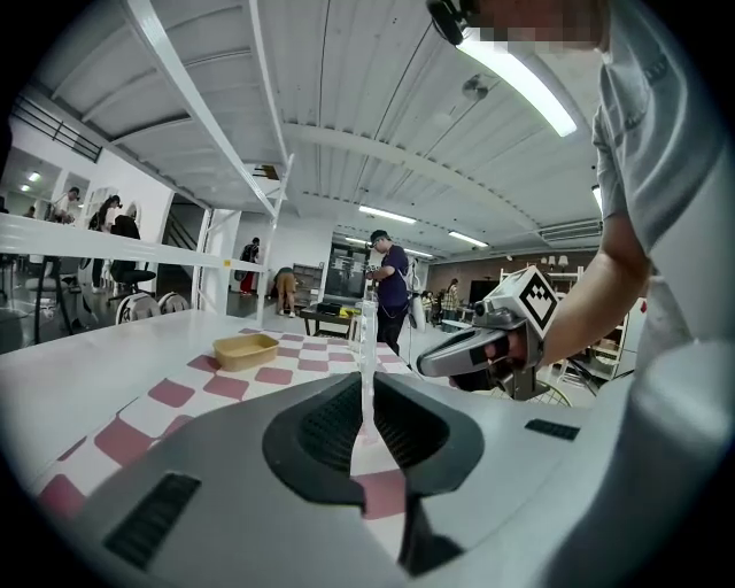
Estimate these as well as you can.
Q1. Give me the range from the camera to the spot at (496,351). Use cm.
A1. The camera is 16.2 cm from the spot at (496,351).

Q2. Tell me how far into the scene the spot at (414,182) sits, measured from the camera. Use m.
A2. 2.653 m.

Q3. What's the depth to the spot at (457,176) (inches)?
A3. The depth is 83.7 in.

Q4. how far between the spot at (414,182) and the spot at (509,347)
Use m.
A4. About 3.225 m apart.

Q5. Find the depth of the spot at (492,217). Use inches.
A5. Looks like 121.3 in.

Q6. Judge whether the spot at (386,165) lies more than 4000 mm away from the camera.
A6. No.

